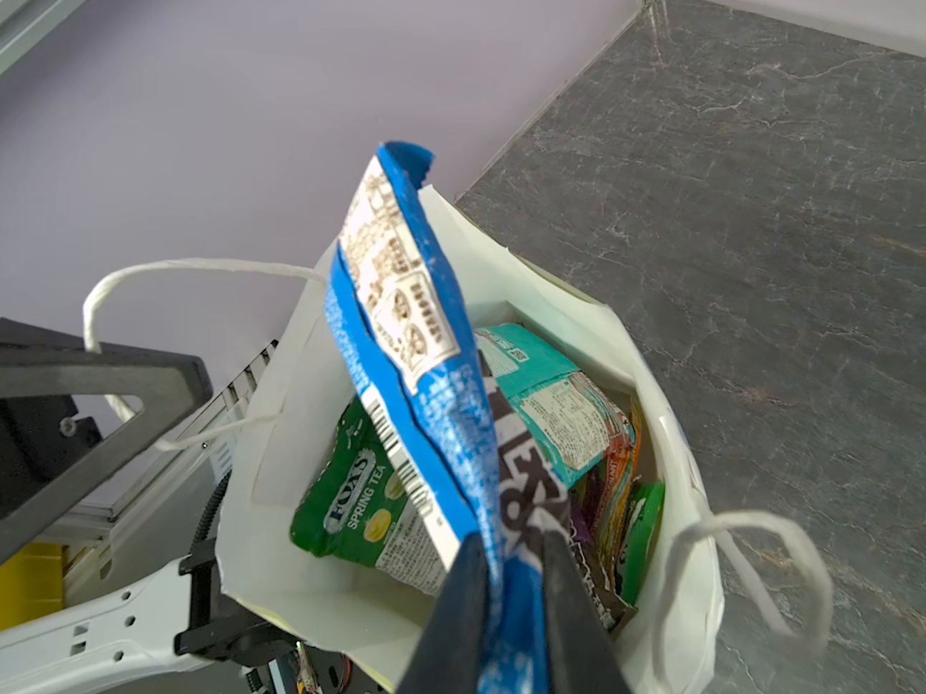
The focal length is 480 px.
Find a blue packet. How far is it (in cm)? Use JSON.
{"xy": [477, 477], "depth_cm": 8.9}
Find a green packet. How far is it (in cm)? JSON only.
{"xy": [358, 522], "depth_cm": 25.8}
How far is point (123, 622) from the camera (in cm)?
32.4
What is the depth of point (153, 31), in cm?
40.1
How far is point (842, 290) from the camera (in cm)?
40.8
